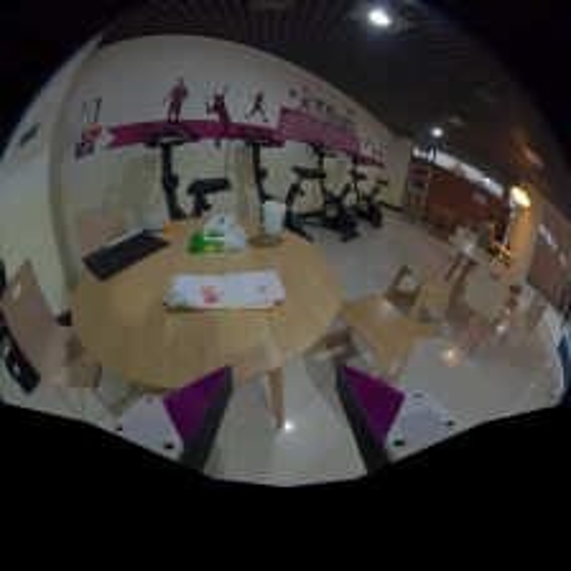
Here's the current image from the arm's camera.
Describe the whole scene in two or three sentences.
A round wooden table stands in an indoor space with a shiny tiled floor, holding a dark flat item, a green and white package, a cup and a white item with red markings. Exercise bikes line the wall behind it, under a purple-pink band and silhouettes of people playing sports. More tables and chairs are off to the right, where a person is sitting.
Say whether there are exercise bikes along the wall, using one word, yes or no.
Yes
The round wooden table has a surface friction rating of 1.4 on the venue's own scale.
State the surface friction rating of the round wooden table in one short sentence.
The round wooden table's surface friction rating is 1.4 on the venue's own scale.
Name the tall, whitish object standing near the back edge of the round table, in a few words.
A cup
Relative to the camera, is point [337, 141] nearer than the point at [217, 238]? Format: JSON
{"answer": false}
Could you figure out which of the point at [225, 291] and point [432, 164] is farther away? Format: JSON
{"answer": "point [432, 164]"}
